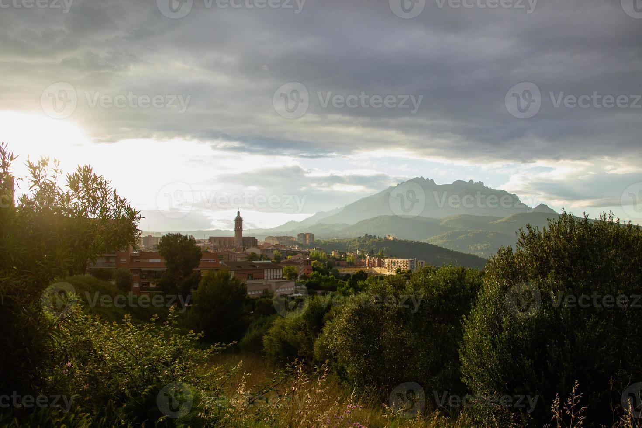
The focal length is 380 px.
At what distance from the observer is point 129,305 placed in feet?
106

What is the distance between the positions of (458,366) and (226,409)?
1118cm

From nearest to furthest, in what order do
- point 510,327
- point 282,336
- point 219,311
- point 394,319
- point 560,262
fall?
point 510,327 → point 560,262 → point 394,319 → point 282,336 → point 219,311

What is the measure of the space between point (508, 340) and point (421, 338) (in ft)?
21.5

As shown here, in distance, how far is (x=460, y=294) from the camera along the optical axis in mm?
15375

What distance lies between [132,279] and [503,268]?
45.7 metres

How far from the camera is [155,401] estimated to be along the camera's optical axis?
15.9 ft

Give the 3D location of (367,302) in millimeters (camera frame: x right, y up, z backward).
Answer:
(2127, -3987, -17141)

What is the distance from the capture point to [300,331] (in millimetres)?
22516

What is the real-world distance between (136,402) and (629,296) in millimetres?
12732

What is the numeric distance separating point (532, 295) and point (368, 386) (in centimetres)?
735

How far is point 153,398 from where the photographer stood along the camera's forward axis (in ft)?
15.9

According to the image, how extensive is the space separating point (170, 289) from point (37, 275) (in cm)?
4365

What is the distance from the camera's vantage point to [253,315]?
1480 inches

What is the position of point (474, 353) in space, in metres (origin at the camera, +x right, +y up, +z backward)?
(3.89, -3.55, -9.59)

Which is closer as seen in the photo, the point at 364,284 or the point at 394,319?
the point at 394,319

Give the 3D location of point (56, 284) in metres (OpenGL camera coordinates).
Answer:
(-3.65, -0.98, -5.21)

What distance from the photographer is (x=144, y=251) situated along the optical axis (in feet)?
187

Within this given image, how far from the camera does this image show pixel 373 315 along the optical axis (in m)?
16.8

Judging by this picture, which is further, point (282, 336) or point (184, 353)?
point (282, 336)

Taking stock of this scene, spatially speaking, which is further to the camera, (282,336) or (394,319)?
(282,336)

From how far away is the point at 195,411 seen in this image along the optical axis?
4629mm

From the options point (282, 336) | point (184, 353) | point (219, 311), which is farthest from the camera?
point (219, 311)
